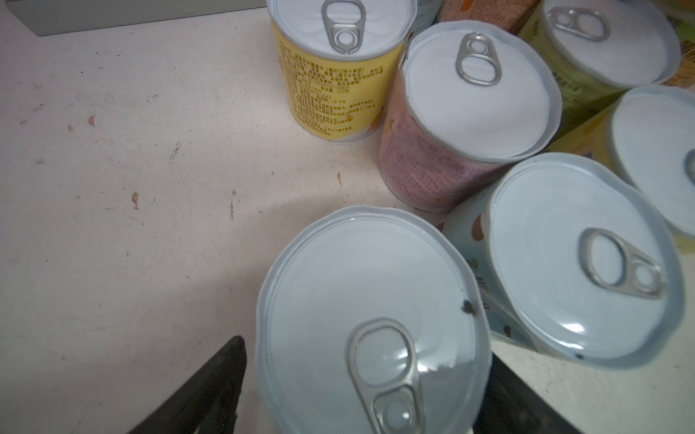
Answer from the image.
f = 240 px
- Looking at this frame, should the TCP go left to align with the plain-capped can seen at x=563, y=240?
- Nope
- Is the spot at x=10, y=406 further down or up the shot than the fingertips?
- In the shot, the spot at x=10, y=406 appears further down.
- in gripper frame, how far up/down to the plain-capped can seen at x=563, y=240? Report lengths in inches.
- Shift 1.5 inches up.
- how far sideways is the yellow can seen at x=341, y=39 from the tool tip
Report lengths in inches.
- My estimate is 0.1 inches left.
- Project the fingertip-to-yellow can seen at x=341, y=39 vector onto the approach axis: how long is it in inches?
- 3.0 inches along the approach axis.
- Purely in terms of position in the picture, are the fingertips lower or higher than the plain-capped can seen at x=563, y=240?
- In the picture, the fingertips appear lower than the plain-capped can seen at x=563, y=240.
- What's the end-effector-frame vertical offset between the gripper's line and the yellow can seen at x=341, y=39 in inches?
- 4.1 inches up.
